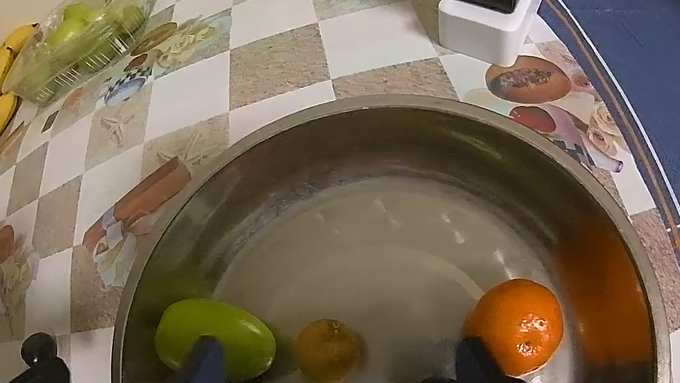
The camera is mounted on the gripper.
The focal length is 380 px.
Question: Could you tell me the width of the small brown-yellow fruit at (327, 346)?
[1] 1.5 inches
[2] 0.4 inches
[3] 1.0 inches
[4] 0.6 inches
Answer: 3

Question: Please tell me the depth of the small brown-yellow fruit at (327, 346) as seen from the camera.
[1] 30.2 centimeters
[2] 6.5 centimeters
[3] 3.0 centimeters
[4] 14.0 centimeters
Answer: 4

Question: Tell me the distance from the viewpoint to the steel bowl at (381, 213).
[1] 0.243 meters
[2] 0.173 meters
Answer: 2

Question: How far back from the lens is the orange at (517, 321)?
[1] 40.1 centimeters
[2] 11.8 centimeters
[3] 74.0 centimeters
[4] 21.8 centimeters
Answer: 2

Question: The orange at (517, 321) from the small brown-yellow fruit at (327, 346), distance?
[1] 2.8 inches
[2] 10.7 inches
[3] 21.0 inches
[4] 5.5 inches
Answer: 1

